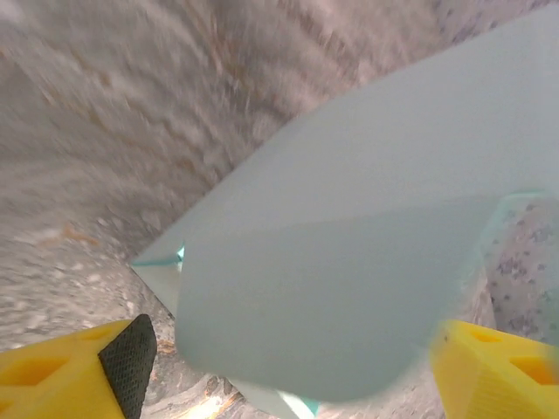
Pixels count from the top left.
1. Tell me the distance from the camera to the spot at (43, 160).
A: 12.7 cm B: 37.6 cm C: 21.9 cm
A
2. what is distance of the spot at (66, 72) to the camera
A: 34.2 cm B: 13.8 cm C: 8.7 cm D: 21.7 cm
B
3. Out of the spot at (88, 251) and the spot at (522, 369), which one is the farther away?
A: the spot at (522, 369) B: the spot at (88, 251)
B
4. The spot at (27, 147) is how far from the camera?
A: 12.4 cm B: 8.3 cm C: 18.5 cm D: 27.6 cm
A
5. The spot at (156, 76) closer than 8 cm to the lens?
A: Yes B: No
B
